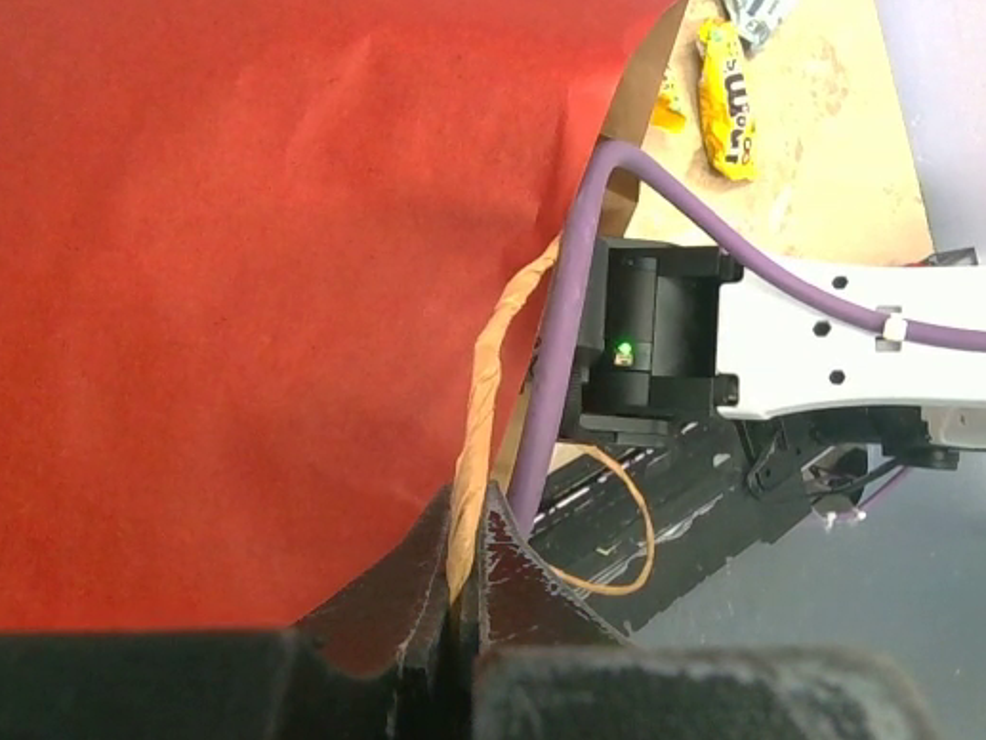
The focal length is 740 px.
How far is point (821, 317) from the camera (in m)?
0.264
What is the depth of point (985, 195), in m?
0.735
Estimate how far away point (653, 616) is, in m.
0.531
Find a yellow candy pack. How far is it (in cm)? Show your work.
Location: (727, 124)
Endpoints: (717, 19), (735, 180)
Size in the image = sqrt((735 - 717)^2 + (180 - 19)^2) = 162 px
Physical size: about 12.1 cm
Distance from the camera = focal length * physical size / size in the image = 740 * 12.1 / 162 = 55.3 cm
